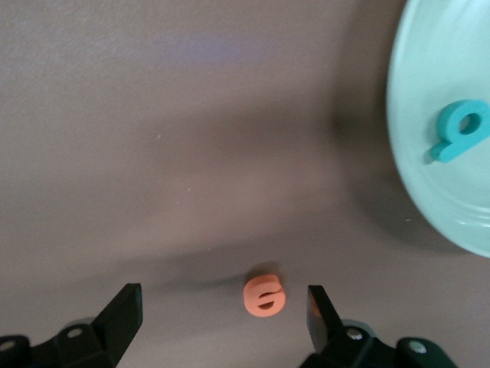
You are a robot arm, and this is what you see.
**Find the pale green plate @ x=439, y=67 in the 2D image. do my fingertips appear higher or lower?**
Lower

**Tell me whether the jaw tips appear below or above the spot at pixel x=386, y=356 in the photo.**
Above

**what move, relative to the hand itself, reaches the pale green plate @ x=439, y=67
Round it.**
Right 4 inches, up 5 inches and back 0 inches

